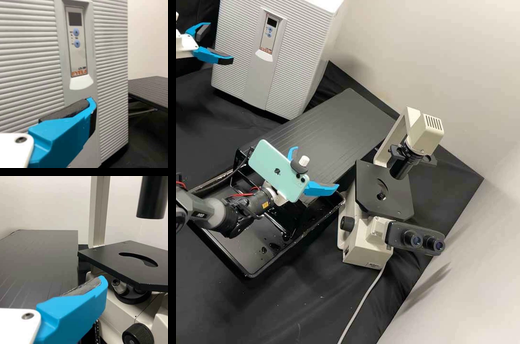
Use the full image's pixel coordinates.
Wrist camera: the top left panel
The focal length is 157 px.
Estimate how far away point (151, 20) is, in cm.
64.8
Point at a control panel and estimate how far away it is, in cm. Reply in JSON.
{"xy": [77, 52], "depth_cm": 26.4}
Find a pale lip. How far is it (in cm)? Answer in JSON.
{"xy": [81, 82], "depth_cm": 27.5}
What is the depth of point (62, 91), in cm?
25.4
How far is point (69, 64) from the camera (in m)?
0.257
